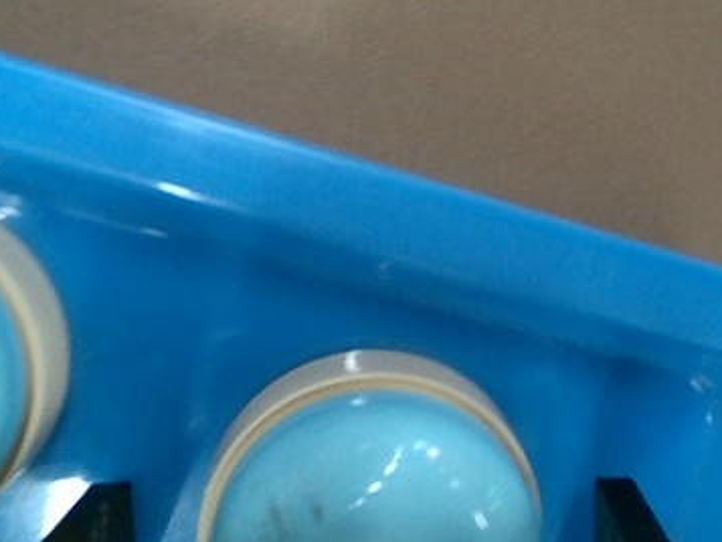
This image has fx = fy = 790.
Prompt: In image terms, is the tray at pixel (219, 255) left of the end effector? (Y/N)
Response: Y.

